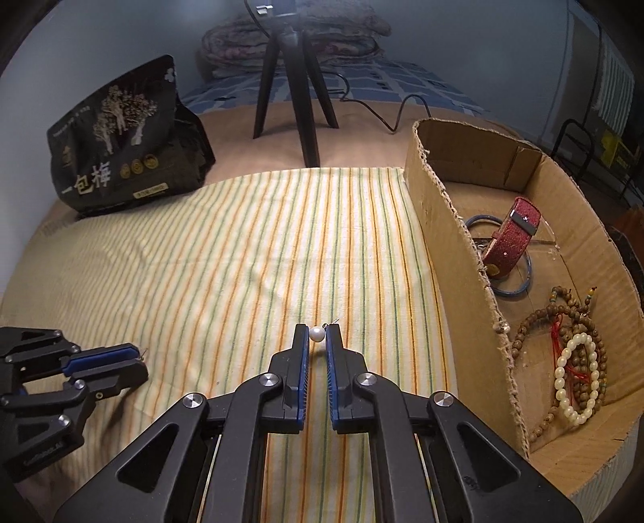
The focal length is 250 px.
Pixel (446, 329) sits 13 centimeters from the camera.
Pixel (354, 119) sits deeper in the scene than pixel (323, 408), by 21 centimeters.
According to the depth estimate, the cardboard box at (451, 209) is 10 centimeters from the camera.
